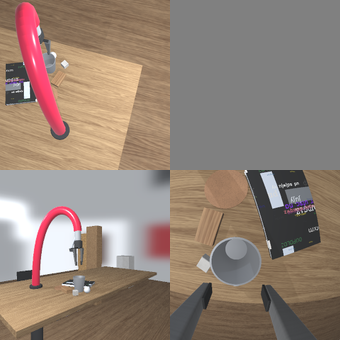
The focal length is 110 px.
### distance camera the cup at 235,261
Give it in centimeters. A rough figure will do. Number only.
26

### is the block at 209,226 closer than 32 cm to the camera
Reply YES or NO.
YES

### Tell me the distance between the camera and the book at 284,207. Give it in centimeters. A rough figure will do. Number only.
24

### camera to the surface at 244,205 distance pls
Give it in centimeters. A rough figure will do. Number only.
24

